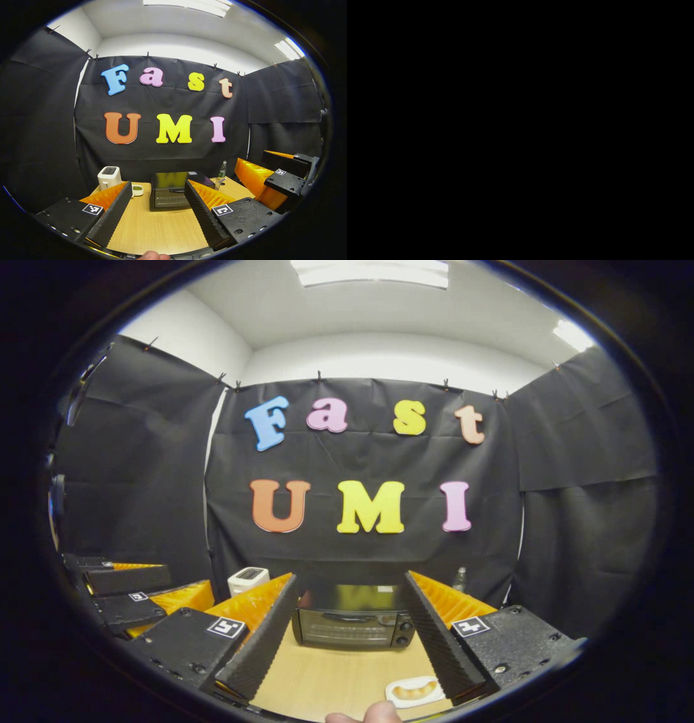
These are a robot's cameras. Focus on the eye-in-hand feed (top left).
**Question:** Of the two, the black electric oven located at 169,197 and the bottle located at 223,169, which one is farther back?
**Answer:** The bottle.

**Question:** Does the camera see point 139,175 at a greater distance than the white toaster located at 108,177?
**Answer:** Yes.

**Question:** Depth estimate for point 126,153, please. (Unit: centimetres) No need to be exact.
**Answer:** 85 cm.

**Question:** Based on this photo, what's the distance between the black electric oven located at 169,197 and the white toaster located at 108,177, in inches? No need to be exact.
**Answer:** 14 in.

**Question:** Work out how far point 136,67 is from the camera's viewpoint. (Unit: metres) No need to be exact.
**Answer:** 0.88 m.

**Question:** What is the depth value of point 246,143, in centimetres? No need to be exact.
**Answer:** 100 cm.

